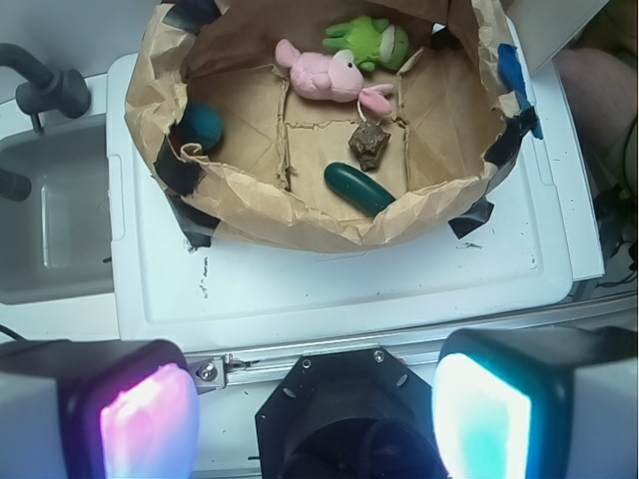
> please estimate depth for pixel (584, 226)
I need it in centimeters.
28.6cm
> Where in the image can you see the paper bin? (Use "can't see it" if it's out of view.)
(300, 214)
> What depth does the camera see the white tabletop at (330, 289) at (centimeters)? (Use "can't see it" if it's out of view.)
28.5cm
